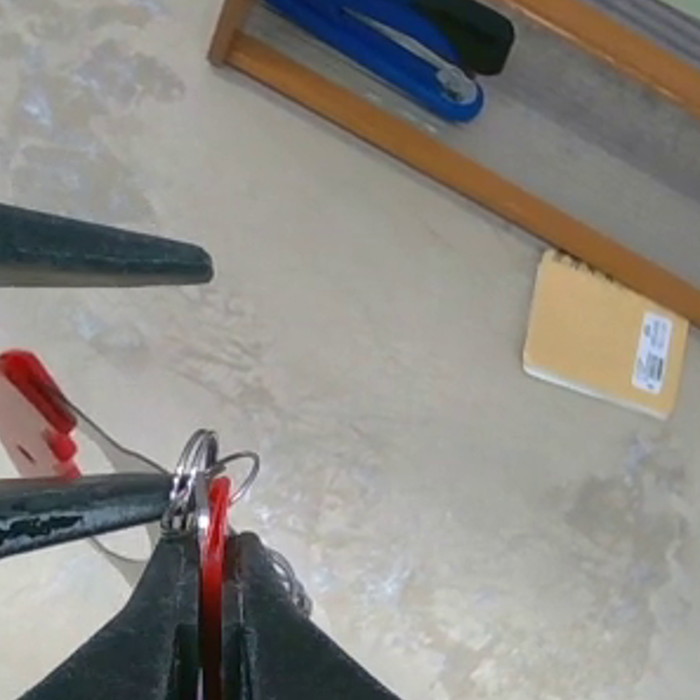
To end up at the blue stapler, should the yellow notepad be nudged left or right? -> Left
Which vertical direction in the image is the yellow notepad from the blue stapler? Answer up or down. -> Down
